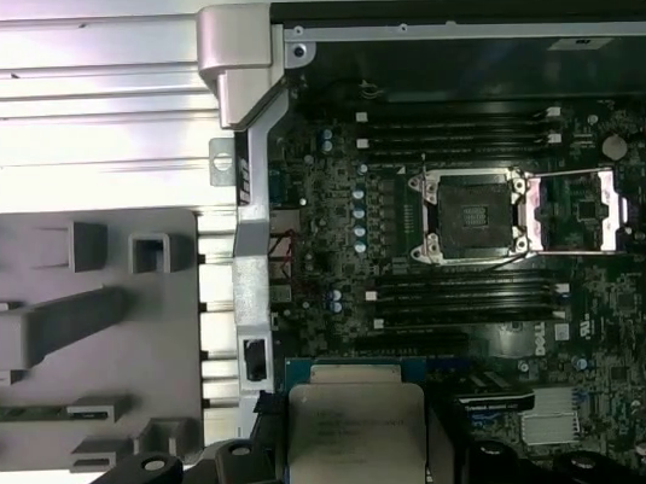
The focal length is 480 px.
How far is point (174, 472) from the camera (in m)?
0.100
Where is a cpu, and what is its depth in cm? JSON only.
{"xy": [354, 439], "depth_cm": 14.4}
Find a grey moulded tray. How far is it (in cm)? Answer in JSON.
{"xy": [65, 334], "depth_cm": 29.5}
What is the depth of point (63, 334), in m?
0.291
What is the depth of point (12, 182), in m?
0.387
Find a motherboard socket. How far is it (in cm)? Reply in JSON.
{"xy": [473, 213], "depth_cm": 37.6}
